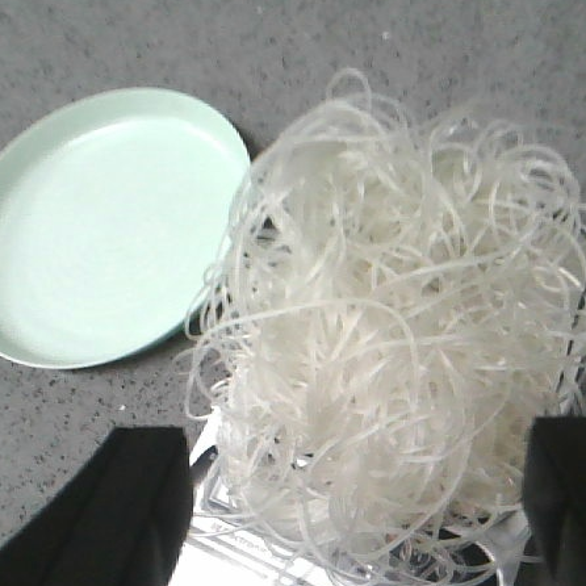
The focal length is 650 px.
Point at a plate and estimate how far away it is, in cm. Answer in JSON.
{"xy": [88, 233], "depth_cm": 39.0}
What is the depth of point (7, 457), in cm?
34.2
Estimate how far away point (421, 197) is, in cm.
25.9
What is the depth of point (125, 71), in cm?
44.2
